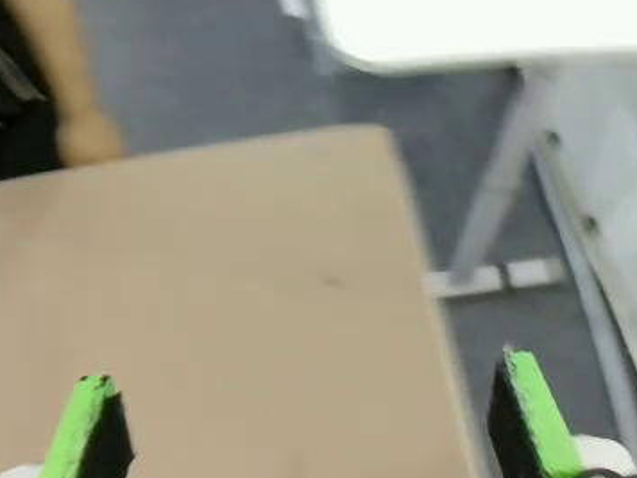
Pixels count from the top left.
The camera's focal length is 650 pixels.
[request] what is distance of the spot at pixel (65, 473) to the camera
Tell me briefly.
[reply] Looks like 0.10 m.
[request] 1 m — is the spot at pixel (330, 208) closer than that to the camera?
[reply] Yes.
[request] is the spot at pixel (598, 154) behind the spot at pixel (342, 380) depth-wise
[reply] Yes.
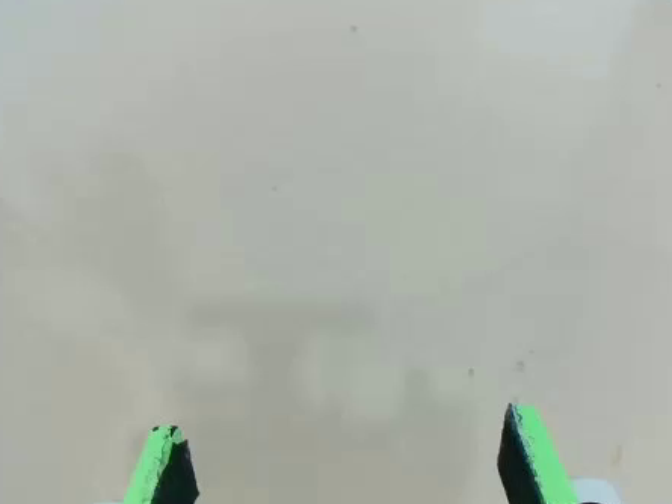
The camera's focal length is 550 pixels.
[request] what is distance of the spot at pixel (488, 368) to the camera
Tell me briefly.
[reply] Looks like 0.26 m.
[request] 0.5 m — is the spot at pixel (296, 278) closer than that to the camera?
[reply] Yes.
